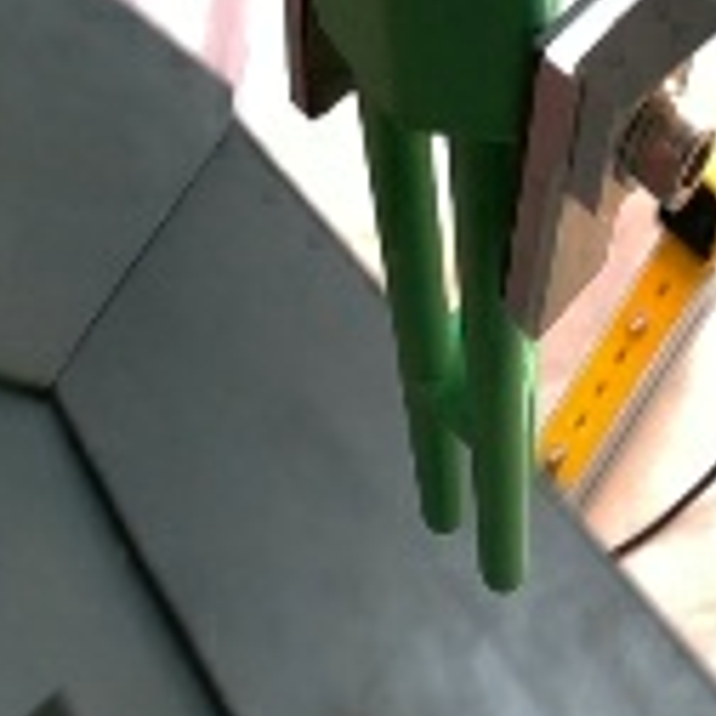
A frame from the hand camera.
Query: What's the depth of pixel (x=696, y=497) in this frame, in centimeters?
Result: 55.1
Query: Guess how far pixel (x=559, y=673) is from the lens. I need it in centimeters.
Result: 44.1
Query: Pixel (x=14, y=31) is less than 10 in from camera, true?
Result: Nope
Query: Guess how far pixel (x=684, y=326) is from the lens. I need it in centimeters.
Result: 55.9
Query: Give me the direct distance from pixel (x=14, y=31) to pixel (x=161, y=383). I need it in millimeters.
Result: 175
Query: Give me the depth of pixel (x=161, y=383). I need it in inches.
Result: 20.9
